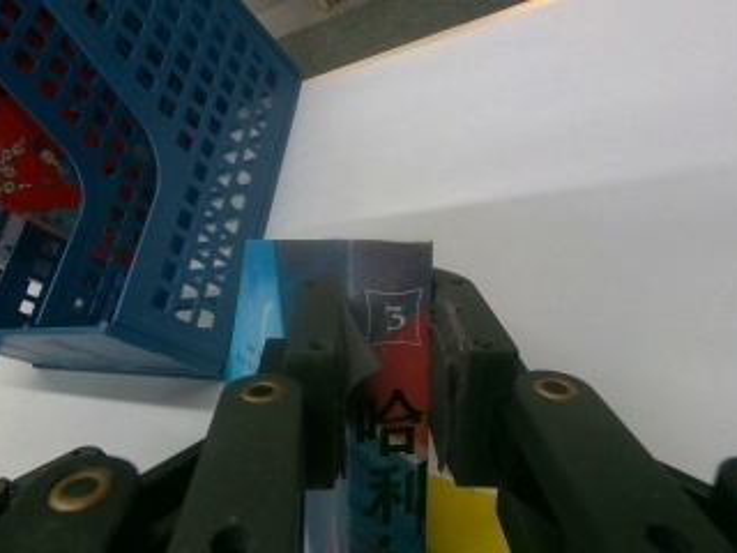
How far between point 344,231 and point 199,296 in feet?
0.33

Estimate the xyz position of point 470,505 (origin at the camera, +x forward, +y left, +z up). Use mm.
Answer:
(202, -41, -91)

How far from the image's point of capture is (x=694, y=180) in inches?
9.15

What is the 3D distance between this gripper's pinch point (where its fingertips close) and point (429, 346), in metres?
0.02

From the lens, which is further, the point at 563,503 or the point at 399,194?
the point at 399,194

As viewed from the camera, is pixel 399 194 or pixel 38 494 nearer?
pixel 38 494

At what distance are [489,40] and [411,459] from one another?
30.9 cm

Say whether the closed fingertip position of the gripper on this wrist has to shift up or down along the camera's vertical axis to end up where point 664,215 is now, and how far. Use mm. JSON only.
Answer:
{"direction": "up", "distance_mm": 34}

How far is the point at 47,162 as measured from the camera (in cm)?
33.2

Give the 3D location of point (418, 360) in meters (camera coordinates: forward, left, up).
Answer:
(0.091, -0.009, -0.015)

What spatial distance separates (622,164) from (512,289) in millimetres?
80

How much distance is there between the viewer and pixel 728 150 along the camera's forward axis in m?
0.23

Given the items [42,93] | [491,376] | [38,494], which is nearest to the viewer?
[38,494]

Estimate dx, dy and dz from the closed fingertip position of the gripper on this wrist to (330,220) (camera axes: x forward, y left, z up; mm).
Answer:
(219, 27, 44)

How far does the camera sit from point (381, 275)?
0.09m

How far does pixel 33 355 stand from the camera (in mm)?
378

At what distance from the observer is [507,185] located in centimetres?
27.8

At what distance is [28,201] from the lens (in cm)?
32.3

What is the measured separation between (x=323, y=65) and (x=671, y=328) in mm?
1532

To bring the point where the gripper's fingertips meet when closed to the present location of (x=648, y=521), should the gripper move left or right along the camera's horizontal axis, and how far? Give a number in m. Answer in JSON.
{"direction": "right", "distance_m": 0.026}

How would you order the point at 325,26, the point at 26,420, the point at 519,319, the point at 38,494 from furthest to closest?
the point at 325,26, the point at 26,420, the point at 519,319, the point at 38,494

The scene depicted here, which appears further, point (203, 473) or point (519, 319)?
point (519, 319)

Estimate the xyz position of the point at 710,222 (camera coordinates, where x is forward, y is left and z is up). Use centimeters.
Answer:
(22.3, -14.6, 2.3)

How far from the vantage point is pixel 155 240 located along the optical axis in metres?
0.28

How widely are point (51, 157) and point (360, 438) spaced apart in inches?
13.70

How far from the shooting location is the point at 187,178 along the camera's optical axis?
0.990 feet

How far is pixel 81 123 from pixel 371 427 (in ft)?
1.10
